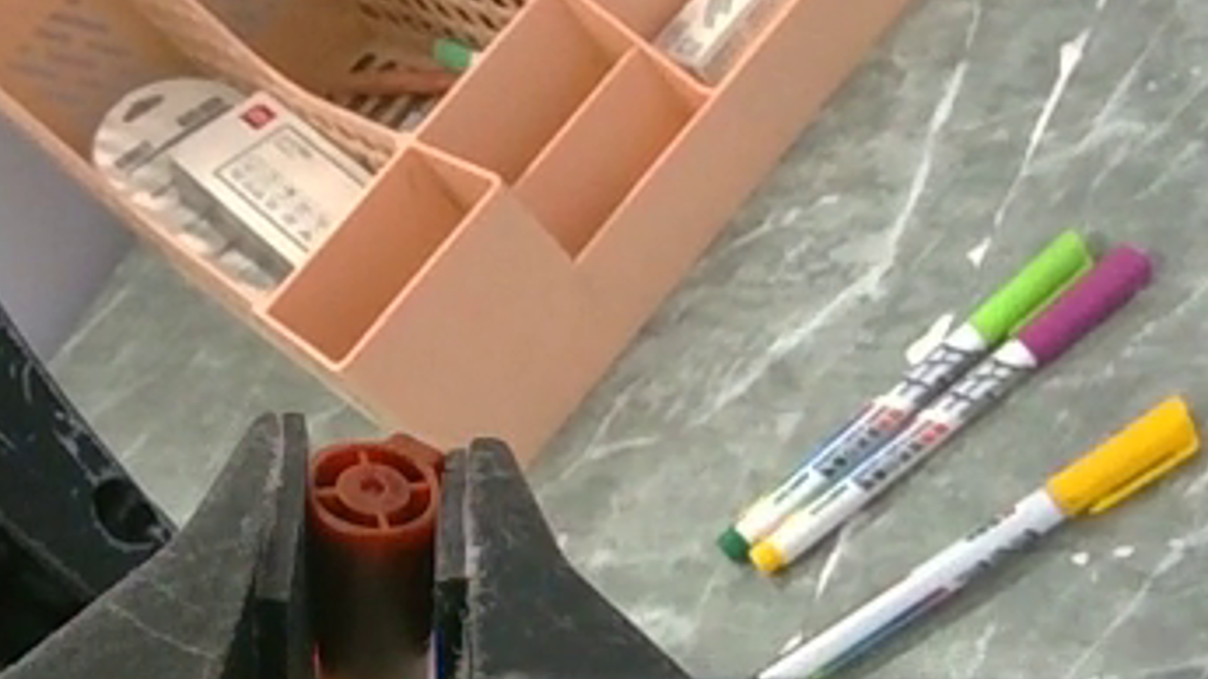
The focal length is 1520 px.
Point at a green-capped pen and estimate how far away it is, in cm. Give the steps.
Location: (950, 351)
Edges: (721, 546), (1084, 238)
Apparent size = sqrt((1084 - 721)**2 + (546 - 238)**2) = 476 px
Real size ~ 14.0 cm
Depth = focal length * real size / apparent size = 1520 * 14.0 / 476 = 44.7 cm
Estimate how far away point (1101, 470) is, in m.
0.397
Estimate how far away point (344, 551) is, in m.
0.124
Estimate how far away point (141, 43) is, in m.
0.742
